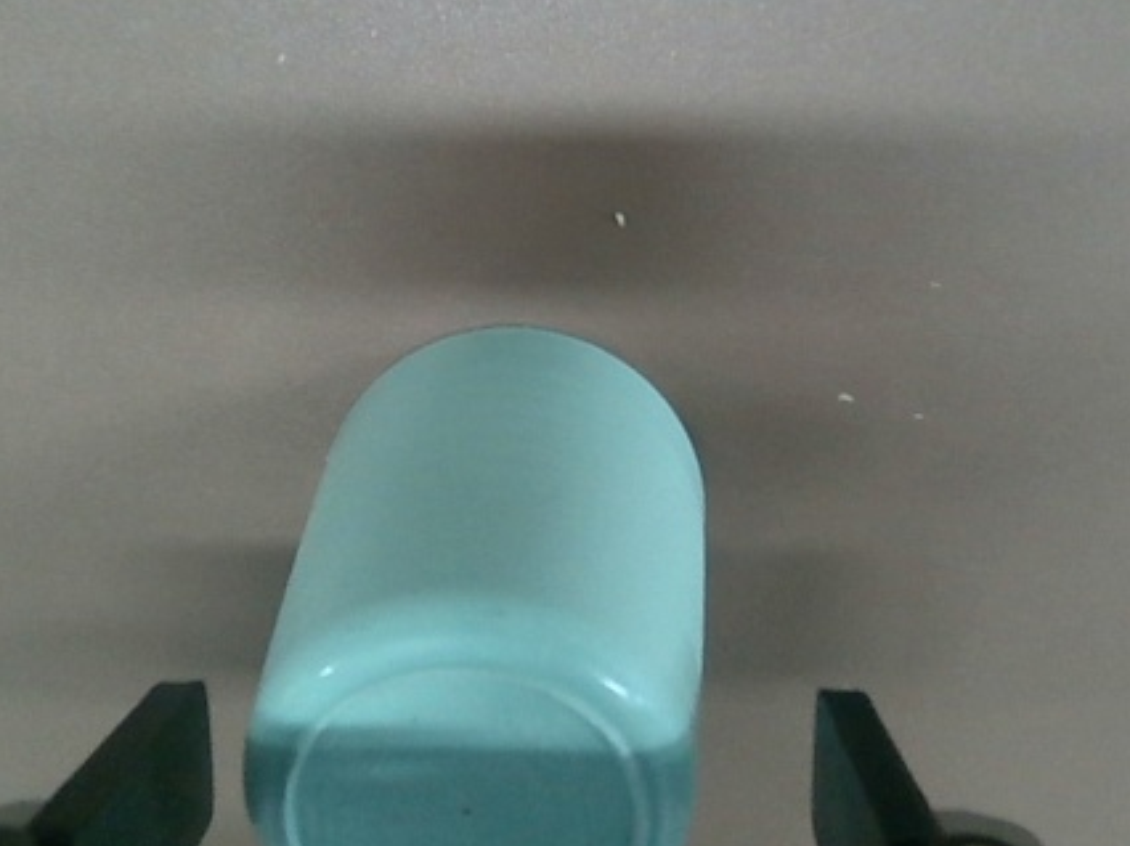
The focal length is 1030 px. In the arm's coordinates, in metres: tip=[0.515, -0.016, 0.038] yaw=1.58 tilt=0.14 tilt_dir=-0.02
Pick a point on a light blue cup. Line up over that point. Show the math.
Light blue cup: at (473, 727)
Where the gripper would land: (522, 714)
Error right in the picture ≈ -0.003 m
Error up in the picture ≈ 0.025 m
Picture right, in the arm's axes = (cos(yaw), sin(yaw)) = (cos(1.58), sin(1.58)) = (-0.009, 1.000)
Picture up, in the arm's axes = (-sin(yaw), cos(yaw)) = (-1.000, -0.009)
Move = error right × picture right + error up × picture up = -0.003 × (-0.009, 1.000) + 0.025 × (-1.000, -0.009) = (-0.025, -0.003) m
Goal = tip + move = (0.515, -0.016) + (-0.025, -0.003) = (0.490, -0.019) m
Distance to move = √((-0.025)² + (-0.003)²) = 0.025 m
Lined up before moving (within 0.02 m)? 0.025 ≥ 0.02, so no
